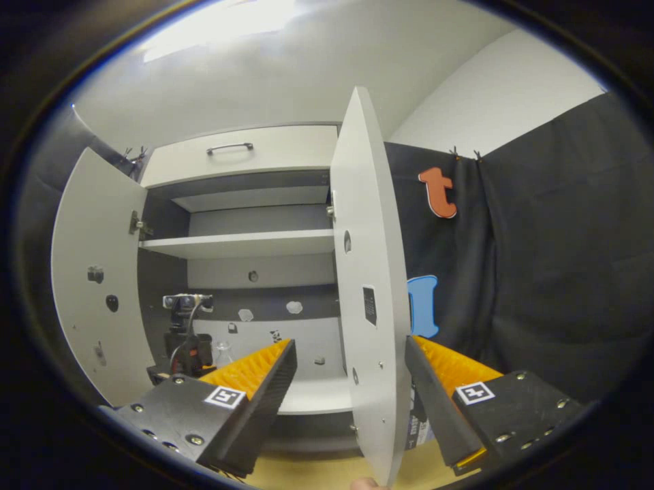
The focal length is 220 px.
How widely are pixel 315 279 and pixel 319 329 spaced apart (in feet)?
0.61

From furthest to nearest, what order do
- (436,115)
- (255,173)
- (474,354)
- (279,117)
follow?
(279,117) → (436,115) → (474,354) → (255,173)

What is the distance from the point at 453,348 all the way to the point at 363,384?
0.74 metres

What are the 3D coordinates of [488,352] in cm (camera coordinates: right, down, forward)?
(77.2, 60.2, 72.8)

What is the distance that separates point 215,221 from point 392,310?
64.7cm

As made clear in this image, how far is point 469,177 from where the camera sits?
874mm

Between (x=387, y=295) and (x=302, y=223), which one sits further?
(x=302, y=223)

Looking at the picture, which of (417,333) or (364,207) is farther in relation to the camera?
(417,333)

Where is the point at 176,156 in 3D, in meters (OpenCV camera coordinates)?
(-0.390, -0.255, 0.417)

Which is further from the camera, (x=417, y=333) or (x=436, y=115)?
(x=436, y=115)

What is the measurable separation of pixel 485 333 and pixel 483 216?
24.76 inches

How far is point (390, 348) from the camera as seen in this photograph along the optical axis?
0.16 m

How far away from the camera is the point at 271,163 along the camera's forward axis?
0.43 m

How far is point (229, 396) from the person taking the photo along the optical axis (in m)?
0.06

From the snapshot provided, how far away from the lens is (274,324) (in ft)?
2.14

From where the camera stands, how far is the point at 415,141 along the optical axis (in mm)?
1606

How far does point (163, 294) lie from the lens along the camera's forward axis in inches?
18.03

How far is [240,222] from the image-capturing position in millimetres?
651

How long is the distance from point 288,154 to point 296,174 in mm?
59

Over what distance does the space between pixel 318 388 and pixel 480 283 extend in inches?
31.13

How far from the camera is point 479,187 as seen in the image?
859mm

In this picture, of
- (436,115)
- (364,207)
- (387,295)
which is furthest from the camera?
(436,115)

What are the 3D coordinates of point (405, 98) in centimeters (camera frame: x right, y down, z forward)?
(66.9, -153.3, 147.6)
